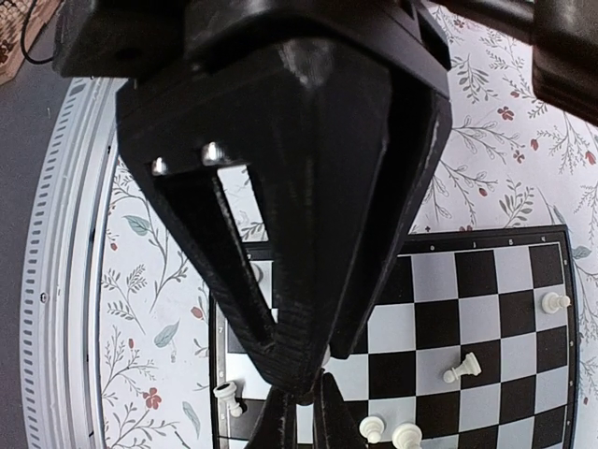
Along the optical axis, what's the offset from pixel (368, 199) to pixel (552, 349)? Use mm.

117

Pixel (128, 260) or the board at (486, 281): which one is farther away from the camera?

pixel (128, 260)

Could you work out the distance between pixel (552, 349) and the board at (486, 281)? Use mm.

80

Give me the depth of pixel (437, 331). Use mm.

187

